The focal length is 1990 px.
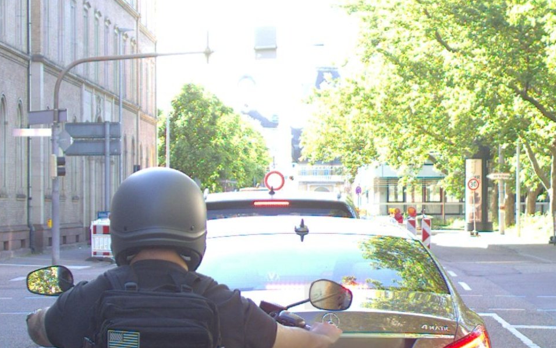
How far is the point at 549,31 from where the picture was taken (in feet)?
234

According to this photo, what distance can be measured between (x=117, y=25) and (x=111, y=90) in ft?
11.8

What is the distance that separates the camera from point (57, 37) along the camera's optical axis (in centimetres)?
6116

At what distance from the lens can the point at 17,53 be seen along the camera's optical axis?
5556 cm

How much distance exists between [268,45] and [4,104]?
25.0ft

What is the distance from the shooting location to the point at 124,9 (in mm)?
79137

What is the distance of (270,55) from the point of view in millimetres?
51873

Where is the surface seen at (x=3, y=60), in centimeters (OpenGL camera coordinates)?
(-733, 299, -5367)

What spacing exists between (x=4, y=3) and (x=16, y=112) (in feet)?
10.4

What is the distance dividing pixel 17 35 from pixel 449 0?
2344 cm

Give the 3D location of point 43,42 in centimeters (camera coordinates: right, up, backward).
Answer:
(-705, 391, -6041)

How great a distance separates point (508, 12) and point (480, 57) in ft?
12.2

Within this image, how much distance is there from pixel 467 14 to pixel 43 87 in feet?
69.2

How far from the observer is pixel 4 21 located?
54195 mm

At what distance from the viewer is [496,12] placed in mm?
70672

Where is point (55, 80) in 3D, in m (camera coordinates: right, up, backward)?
(-6.77, 2.83, -61.07)

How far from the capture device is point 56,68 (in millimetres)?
61060

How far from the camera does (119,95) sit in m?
76.2
